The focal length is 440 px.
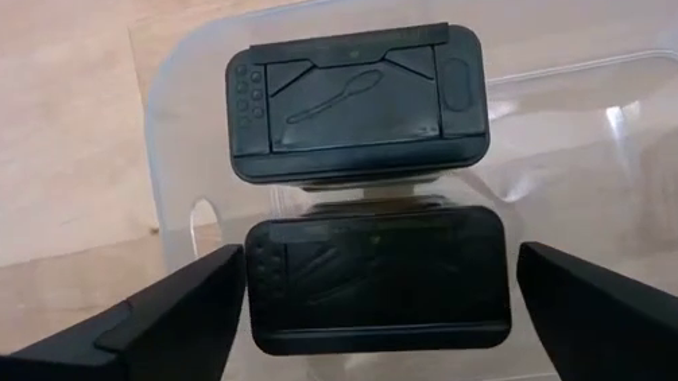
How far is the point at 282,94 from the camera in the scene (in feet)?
0.31

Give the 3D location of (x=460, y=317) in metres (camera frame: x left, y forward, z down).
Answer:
(-0.026, 0.093, 0.027)

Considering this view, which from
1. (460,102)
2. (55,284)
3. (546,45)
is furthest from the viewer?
(55,284)

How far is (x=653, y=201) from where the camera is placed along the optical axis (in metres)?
0.17

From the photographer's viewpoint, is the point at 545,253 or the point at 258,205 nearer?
the point at 545,253

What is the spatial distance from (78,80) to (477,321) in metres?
0.19

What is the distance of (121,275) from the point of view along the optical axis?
0.627 feet

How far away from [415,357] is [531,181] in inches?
3.37

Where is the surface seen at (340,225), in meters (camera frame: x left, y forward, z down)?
(0.000, 0.097, 0.008)

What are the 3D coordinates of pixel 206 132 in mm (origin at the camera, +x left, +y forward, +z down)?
(57, 187, -25)

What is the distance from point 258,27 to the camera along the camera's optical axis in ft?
0.60

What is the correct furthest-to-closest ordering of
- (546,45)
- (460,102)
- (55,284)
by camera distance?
(55,284), (546,45), (460,102)

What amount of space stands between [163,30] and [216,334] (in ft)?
0.49

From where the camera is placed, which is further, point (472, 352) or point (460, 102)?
point (472, 352)

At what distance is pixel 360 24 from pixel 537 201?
0.333 feet

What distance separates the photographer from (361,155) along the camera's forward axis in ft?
0.31

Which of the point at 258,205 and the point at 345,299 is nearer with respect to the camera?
the point at 345,299

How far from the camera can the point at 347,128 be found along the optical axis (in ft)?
0.31

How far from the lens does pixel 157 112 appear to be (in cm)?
18.9

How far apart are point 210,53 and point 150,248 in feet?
0.29

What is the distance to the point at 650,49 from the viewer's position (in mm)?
170

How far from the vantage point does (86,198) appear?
192 mm

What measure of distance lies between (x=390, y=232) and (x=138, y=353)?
53 millimetres
